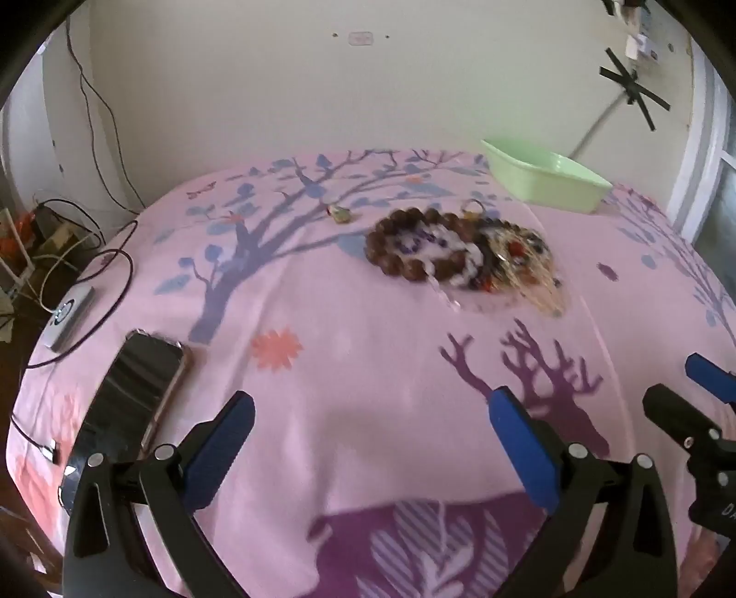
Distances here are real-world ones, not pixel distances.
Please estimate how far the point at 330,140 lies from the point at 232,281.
Approx. 33.8 cm.
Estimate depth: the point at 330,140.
Approx. 41.2 cm.
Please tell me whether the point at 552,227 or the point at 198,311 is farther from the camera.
The point at 552,227.
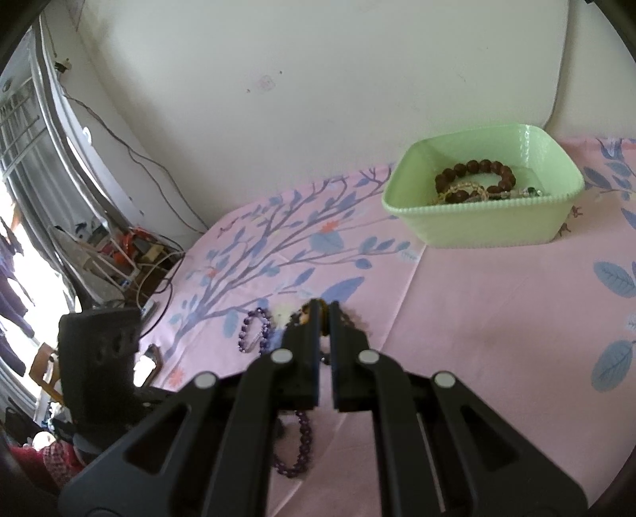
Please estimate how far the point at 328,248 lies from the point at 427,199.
Approx. 12.7 cm.
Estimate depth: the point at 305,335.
Approx. 9.2 cm.
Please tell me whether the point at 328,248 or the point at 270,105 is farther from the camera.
The point at 270,105.
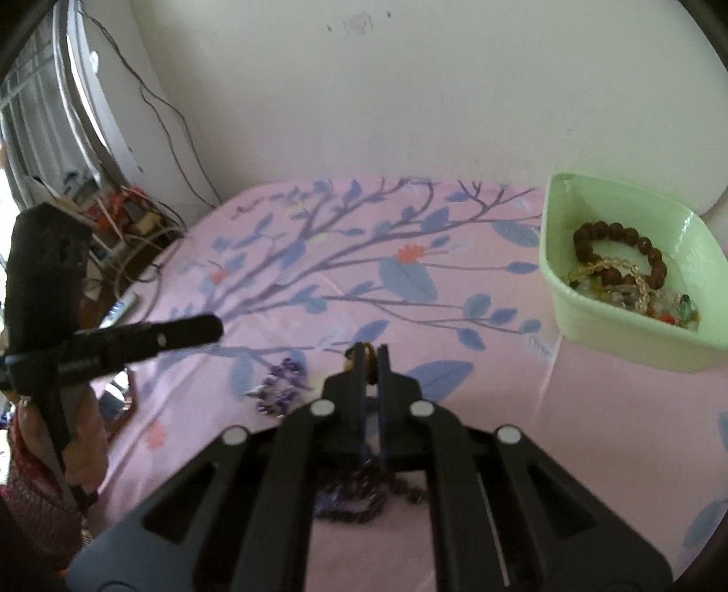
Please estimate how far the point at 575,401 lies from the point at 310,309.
Approx. 20.3 cm.
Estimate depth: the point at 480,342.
Approx. 16.4 cm.
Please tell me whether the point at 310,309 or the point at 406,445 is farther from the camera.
The point at 310,309.
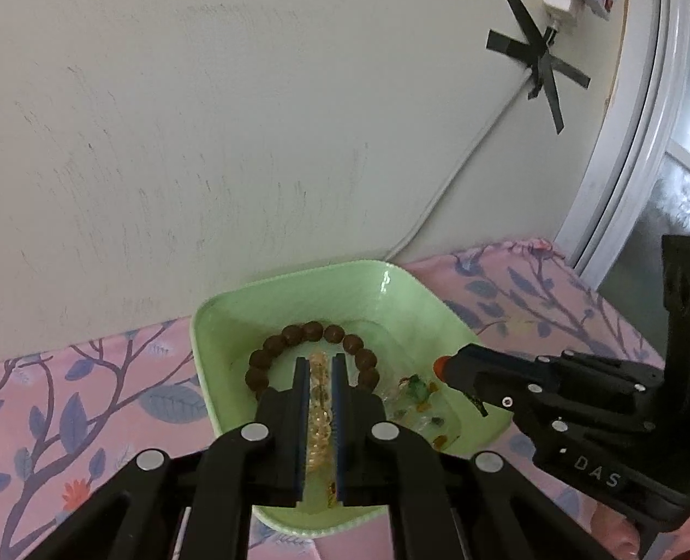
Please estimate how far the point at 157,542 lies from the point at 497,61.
Approx. 34.5 cm.
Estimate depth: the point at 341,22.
Approx. 15.7 cm.
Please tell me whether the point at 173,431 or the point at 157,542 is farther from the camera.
The point at 173,431.
